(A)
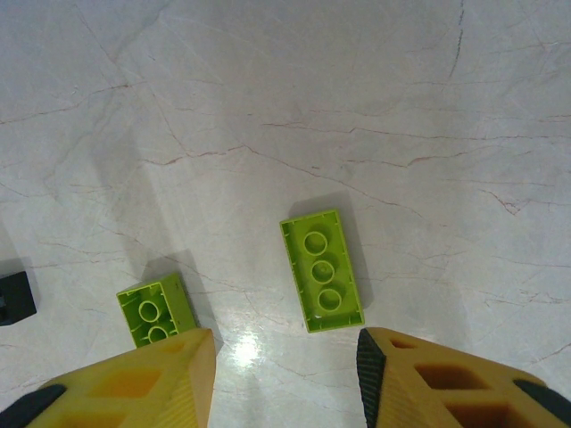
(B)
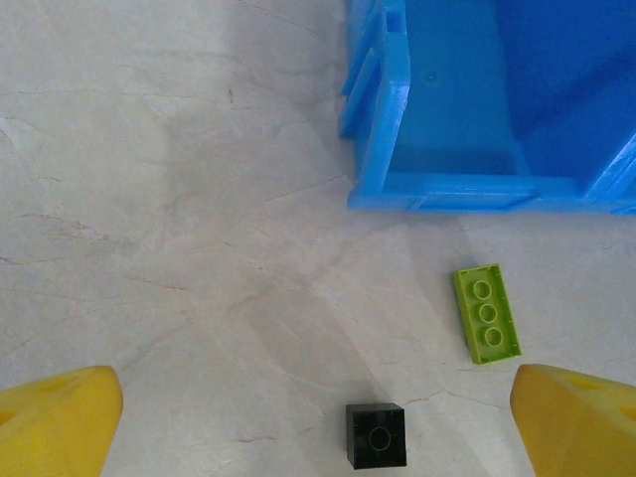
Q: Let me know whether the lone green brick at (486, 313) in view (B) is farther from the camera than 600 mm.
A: No.
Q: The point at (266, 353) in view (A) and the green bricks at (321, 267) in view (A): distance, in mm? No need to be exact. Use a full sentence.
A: Between the point at (266, 353) in view (A) and the green bricks at (321, 267) in view (A), the distance is 69 mm.
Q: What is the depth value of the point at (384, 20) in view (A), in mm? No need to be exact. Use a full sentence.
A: The point at (384, 20) in view (A) sits 176 mm from the camera.
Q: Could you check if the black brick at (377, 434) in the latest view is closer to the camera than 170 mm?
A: No.
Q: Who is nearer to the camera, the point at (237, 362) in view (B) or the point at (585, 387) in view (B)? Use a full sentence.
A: Looking at the point at (237, 362) in view (B) and the point at (585, 387) in view (B), the camera sits closer to the point at (585, 387) in view (B).
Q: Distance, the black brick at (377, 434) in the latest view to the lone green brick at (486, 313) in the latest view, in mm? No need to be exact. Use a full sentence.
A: Taking depth into account, the black brick at (377, 434) in the latest view and the lone green brick at (486, 313) in the latest view are 110 mm apart.
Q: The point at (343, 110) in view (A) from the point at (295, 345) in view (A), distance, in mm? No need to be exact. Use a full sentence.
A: The estimated distance from the point at (295, 345) in view (A) to the point at (343, 110) in view (A) is 139 mm.
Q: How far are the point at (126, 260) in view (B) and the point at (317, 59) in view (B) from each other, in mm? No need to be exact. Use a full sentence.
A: The distance of the point at (126, 260) in view (B) from the point at (317, 59) in view (B) is about 199 mm.
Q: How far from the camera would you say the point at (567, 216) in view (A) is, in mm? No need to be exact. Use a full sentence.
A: The distance from the camera to the point at (567, 216) in view (A) is 171 mm.
